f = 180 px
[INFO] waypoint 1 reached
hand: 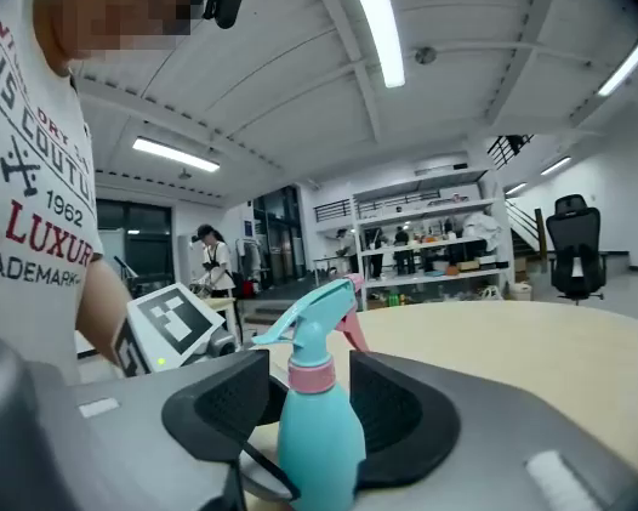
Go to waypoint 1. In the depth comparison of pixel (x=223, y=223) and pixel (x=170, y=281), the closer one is pixel (x=170, y=281).
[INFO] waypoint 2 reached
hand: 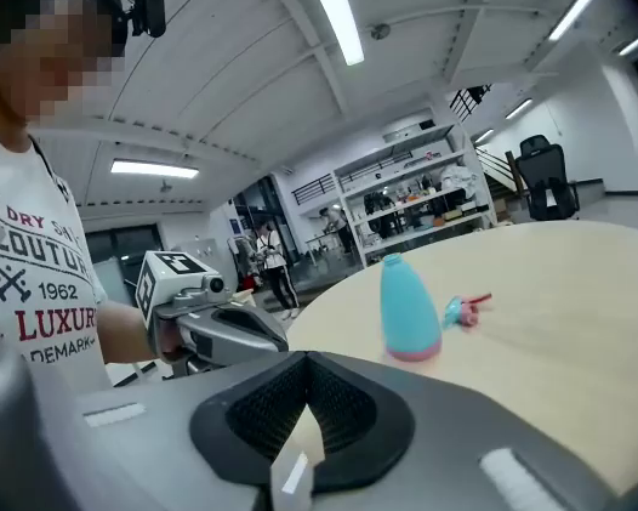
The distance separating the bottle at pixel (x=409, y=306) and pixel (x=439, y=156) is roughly 294 cm.
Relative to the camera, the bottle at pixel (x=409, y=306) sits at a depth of 22 cm.
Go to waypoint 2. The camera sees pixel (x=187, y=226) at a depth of 354 cm.
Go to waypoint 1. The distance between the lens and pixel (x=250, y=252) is 451 cm.
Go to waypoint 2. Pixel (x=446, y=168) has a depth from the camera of 213 cm.
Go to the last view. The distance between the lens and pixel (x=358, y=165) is 269 cm.
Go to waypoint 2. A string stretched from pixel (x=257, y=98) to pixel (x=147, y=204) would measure 291 cm.
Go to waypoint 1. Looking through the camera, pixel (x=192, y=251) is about 299 cm away.
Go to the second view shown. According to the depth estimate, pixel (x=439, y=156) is 219 cm from the camera.
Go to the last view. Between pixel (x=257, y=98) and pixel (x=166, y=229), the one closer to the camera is pixel (x=257, y=98).
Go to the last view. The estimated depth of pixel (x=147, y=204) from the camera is 268 cm.
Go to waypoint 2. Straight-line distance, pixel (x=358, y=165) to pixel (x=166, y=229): 388 cm.
